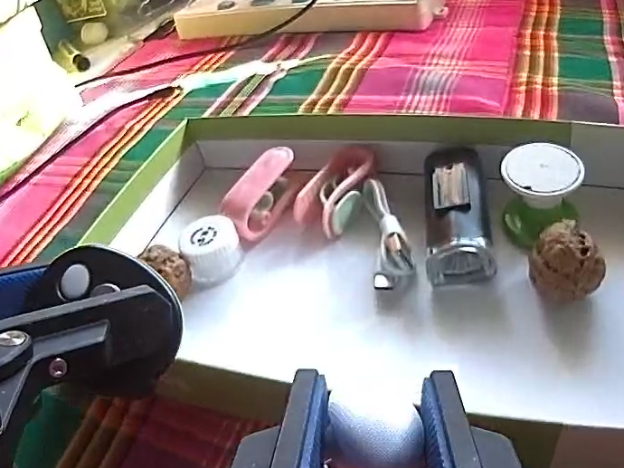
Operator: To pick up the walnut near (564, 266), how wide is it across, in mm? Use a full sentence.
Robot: The true width of the walnut near (564, 266) is 27 mm.
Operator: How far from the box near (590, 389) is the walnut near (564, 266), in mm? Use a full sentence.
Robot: The distance from the walnut near (564, 266) to the box near (590, 389) is 44 mm.
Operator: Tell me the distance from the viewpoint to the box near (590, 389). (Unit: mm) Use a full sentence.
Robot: The box near (590, 389) is at a depth of 176 mm.
